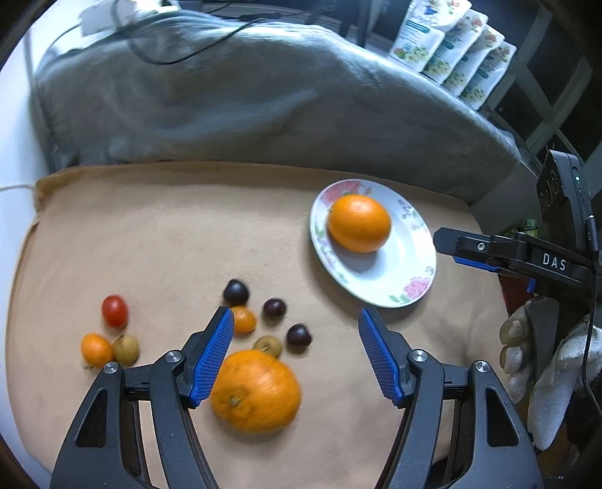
the cherry tomato at pixel x=114, y=310 ↔ the surface at x=99, y=270 distance - 6.8 centimetres
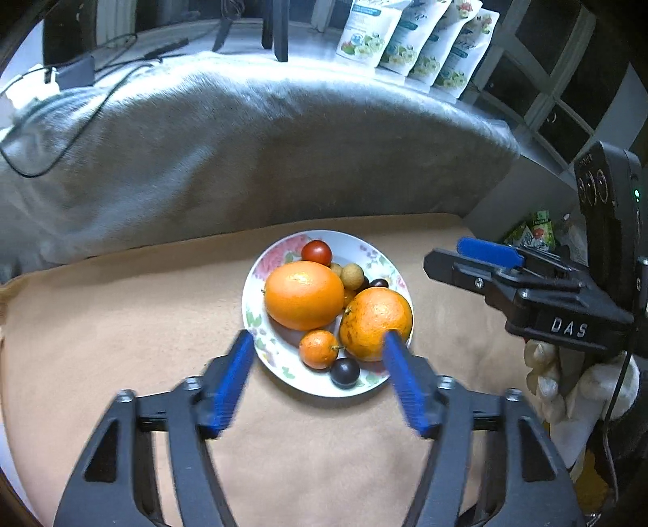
the red tomato at pixel x=316, y=251 ↔ the surface at x=349, y=102 distance - 15.0 centimetres
